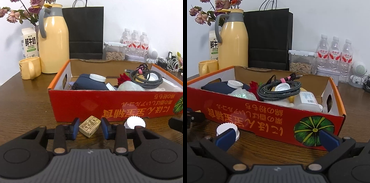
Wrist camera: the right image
how far away is the box near (260, 114) from point (272, 24) 0.496 metres
Find the distance between point (362, 45) and point (351, 147). 0.680 metres
Are the camera and point (277, 58) separated by more than 1.1 metres? Answer yes or no. no
does the box near (260, 114) sit further than 0.4 metres away from the lens
Answer yes or no. no
By what amount is point (272, 24) deeper than point (351, 147)? 0.473 metres
Quick one: depth of point (366, 134)? 0.223 metres
